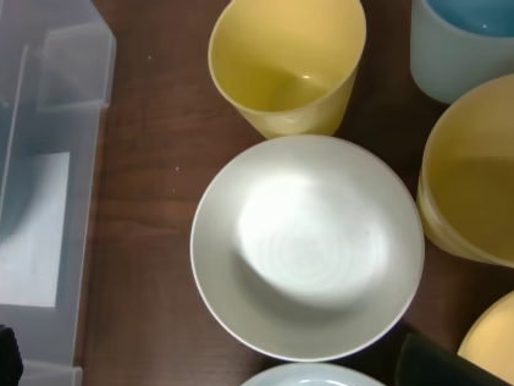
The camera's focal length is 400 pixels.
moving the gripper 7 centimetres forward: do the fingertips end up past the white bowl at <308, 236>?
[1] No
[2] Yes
1
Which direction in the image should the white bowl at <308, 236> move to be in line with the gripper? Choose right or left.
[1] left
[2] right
1
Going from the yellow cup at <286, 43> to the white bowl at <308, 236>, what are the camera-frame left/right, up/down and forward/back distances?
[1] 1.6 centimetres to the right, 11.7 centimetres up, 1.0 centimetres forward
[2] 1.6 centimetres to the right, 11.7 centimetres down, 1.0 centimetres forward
2
